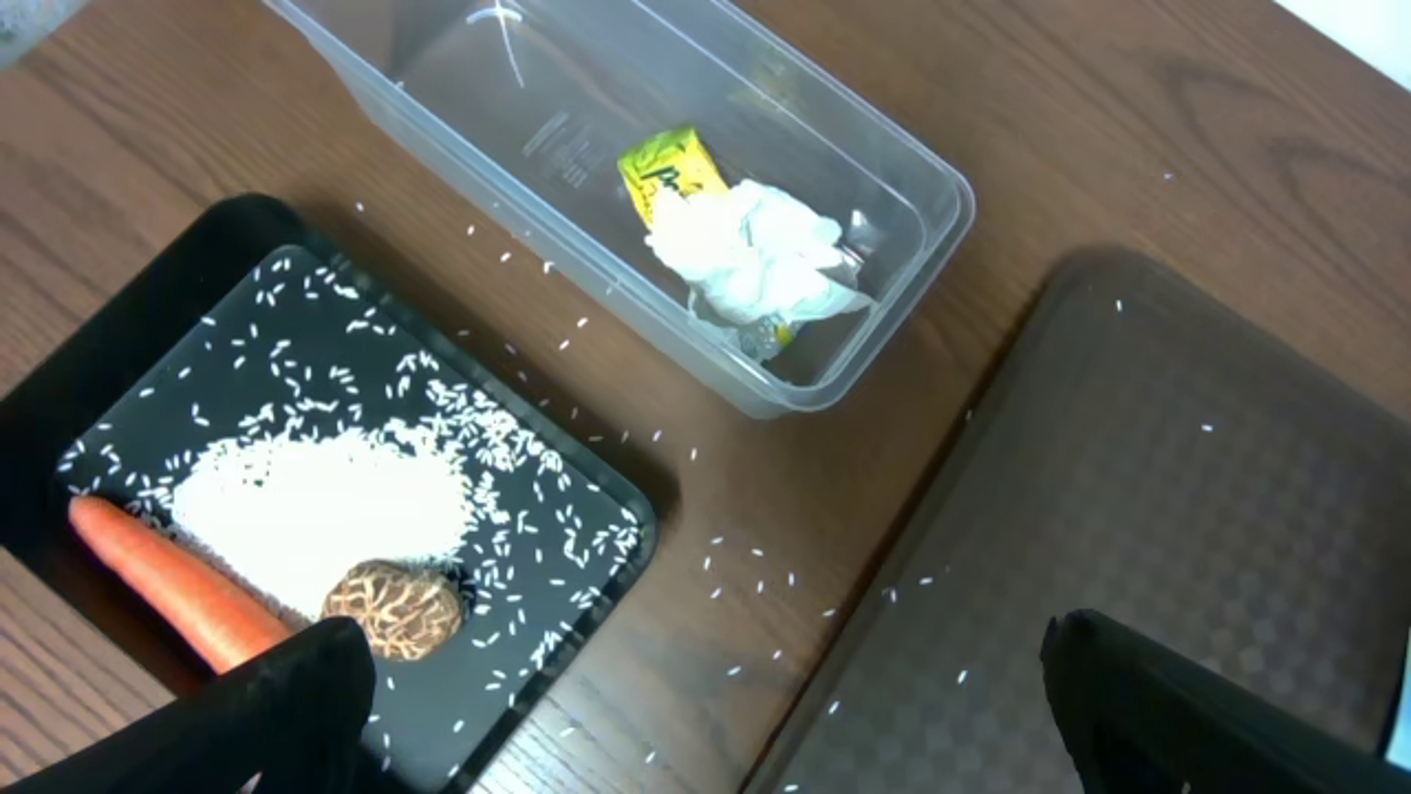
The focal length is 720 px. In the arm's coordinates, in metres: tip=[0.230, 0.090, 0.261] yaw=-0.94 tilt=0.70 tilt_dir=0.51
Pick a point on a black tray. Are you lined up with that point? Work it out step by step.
Black tray: pixel (133, 378)
Spot straight below the gripper: (651, 593)
Error right in the image ~ -0.262 m
Error up in the image ~ 0.099 m
Image right, in the arm's axes = (cos(yaw), sin(yaw)) = (cos(-0.94), sin(-0.94)) = (0.590, -0.808)
Image up, in the arm's axes = (-sin(yaw), cos(yaw)) = (0.808, 0.590)
Move = error right * image right + error up * image up = -0.262 * (0.590, -0.808) + 0.099 * (0.808, 0.590) = (-0.075, 0.270) m
New position = tip + move = (0.230, 0.090) + (-0.075, 0.270) = (0.155, 0.360) m
Length of the move = sqrt((-0.075)**2 + 0.270**2) = 0.280 m
Lined up (within 0.02 m)? 0.280 >= 0.02, so no
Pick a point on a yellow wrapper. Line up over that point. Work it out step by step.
Yellow wrapper: pixel (669, 170)
Spot straight below the gripper: (651, 593)
Error right in the image ~ 0.001 m
Error up in the image ~ 0.211 m
Image right, in the arm's axes = (cos(yaw), sin(yaw)) = (cos(-0.94), sin(-0.94)) = (0.590, -0.808)
Image up, in the arm's axes = (-sin(yaw), cos(yaw)) = (0.808, 0.590)
Move = error right * image right + error up * image up = 0.001 * (0.590, -0.808) + 0.211 * (0.808, 0.590) = (0.171, 0.124) m
New position = tip + move = (0.230, 0.090) + (0.171, 0.124) = (0.401, 0.214) m
Length of the move = sqrt(0.171**2 + 0.124**2) = 0.211 m
Lined up before the move (within 0.02 m)? 0.211 >= 0.02, so no
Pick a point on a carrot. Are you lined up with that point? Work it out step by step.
Carrot: pixel (179, 596)
Spot straight below the gripper: (651, 593)
Error right in the image ~ -0.213 m
Error up in the image ~ -0.004 m
Image right, in the arm's axes = (cos(yaw), sin(yaw)) = (cos(-0.94), sin(-0.94)) = (0.590, -0.808)
Image up, in the arm's axes = (-sin(yaw), cos(yaw)) = (0.808, 0.590)
Move = error right * image right + error up * image up = -0.213 * (0.590, -0.808) + (-0.004) * (0.808, 0.590) = (-0.129, 0.170) m
New position = tip + move = (0.230, 0.090) + (-0.129, 0.170) = (0.101, 0.260) m
Length of the move = sqrt((-0.129)**2 + 0.170**2) = 0.213 m
Lined up (within 0.02 m)? 0.213 >= 0.02, so no
